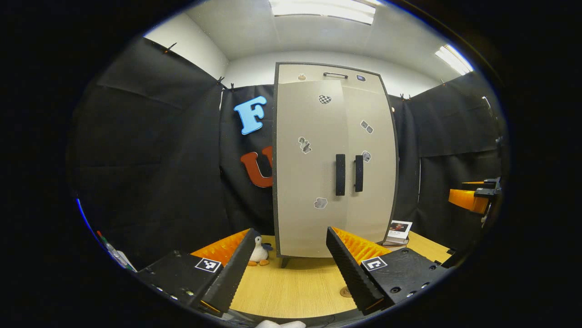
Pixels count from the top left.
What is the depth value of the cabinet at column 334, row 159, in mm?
Roughly 511 mm

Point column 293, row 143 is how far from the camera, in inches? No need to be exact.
Roughly 20 in

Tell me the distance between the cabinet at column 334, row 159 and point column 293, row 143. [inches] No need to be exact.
Roughly 6 in

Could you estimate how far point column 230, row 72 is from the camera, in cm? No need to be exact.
Roughly 133 cm

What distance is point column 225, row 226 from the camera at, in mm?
Roughly 1095 mm

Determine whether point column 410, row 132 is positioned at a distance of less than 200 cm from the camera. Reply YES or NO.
YES

